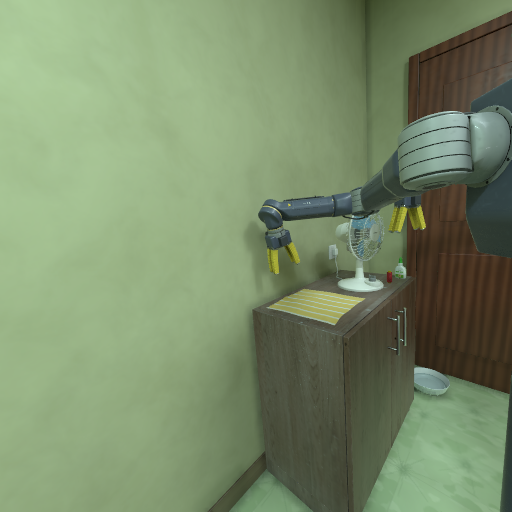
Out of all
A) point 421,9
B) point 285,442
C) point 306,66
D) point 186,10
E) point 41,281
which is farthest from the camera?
point 421,9

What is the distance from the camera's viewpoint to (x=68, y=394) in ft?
2.024

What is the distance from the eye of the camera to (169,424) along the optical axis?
2.674 ft

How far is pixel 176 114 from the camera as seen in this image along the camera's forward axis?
2.551 feet

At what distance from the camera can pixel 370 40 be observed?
66.53 inches

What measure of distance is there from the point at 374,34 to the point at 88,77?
1924mm

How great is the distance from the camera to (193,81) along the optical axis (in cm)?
81.3

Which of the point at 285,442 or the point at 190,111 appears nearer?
the point at 190,111

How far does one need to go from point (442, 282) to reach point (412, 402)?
772 millimetres

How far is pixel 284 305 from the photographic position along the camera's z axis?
1054 mm

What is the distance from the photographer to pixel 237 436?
1038 mm

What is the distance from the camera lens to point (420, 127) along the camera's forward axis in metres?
0.437

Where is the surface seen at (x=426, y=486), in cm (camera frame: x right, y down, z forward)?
(72.1, 97.5, 104.4)

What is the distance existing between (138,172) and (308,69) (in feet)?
3.559

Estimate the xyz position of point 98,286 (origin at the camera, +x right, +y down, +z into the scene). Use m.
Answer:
(-0.415, 0.080, 0.651)

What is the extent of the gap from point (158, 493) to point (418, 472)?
3.611ft

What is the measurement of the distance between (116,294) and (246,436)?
85.8cm

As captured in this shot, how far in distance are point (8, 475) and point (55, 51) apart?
96.0 centimetres

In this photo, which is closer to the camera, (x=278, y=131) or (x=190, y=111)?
(x=190, y=111)

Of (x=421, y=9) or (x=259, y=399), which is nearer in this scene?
(x=259, y=399)

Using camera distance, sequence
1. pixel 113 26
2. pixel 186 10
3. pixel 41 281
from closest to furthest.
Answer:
pixel 41 281 → pixel 113 26 → pixel 186 10

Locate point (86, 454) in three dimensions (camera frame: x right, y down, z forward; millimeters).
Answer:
(-447, 524, 651)

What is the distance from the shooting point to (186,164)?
0.810 m
